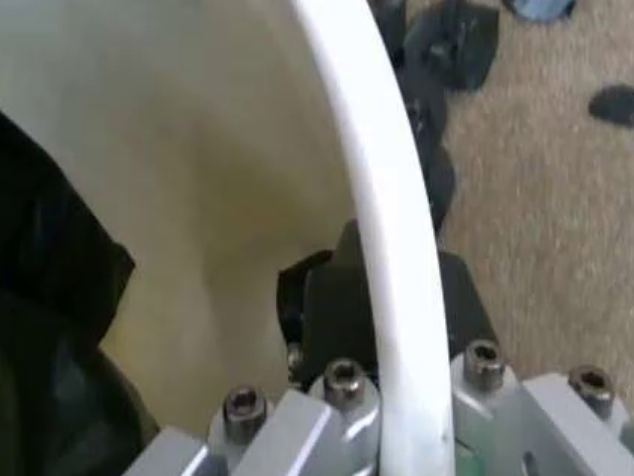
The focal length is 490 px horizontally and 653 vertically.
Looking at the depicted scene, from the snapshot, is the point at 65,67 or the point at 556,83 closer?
the point at 65,67

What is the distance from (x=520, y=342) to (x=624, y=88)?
161 mm

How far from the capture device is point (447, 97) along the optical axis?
0.39m

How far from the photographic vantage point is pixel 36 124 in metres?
0.21

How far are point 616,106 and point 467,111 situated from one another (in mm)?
106

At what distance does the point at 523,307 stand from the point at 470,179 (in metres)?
0.08

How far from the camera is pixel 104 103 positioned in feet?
0.67

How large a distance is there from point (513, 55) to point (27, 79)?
33.5cm

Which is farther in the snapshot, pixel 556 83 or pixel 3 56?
pixel 556 83

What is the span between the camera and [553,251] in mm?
351

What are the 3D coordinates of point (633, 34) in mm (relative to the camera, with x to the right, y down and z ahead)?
(236, -114, 365)

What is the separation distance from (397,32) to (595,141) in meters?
0.16

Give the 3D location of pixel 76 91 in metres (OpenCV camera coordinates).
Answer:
(-0.099, -0.045, 0.202)

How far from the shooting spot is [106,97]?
0.20m

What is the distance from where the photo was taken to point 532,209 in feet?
1.18

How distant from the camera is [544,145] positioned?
367mm

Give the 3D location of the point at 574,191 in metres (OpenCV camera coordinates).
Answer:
(0.187, -0.025, 0.355)

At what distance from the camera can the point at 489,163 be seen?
375 mm

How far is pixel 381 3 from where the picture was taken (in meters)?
0.42

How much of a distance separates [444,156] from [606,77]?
4.93 inches
